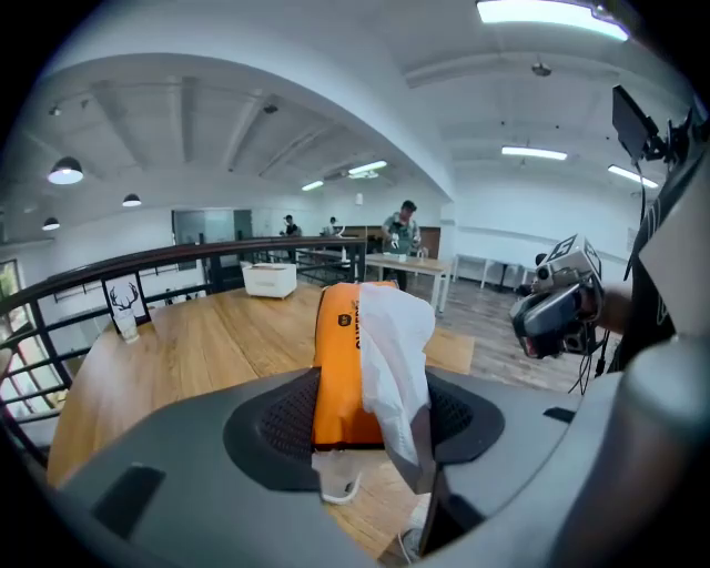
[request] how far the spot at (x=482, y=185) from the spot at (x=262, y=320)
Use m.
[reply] In the real scene, the spot at (x=482, y=185) and the spot at (x=262, y=320) are separated by 5.09 m, point to point.
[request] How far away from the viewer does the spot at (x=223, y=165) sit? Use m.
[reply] Along the camera's viewing axis, the spot at (x=223, y=165) is 3.82 m out.
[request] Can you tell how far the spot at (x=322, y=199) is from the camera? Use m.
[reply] Along the camera's viewing axis, the spot at (x=322, y=199) is 6.21 m out.
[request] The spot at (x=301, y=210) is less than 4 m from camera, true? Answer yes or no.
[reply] No
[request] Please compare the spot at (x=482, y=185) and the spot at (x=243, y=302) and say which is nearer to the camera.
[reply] Of the spot at (x=482, y=185) and the spot at (x=243, y=302), the one in front from the camera's view is the spot at (x=243, y=302).
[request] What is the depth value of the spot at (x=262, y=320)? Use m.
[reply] Along the camera's viewing axis, the spot at (x=262, y=320) is 0.51 m out.
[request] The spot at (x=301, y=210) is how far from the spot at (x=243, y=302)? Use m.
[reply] The direct distance between the spot at (x=243, y=302) and the spot at (x=301, y=210) works out to 6.74 m.
